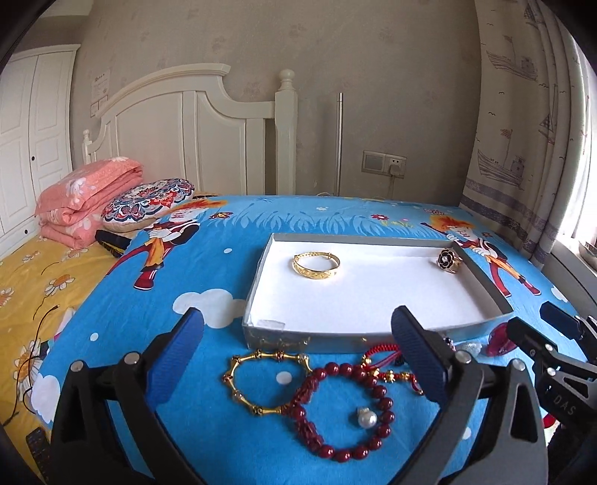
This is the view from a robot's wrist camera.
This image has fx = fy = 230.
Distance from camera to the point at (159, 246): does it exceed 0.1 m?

yep

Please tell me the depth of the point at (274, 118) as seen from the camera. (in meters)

0.748 m

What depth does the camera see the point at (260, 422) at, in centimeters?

12.7 cm

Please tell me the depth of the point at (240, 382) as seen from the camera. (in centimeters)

15.5 cm

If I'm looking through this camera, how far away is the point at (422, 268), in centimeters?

29.2 cm

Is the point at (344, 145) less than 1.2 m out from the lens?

yep

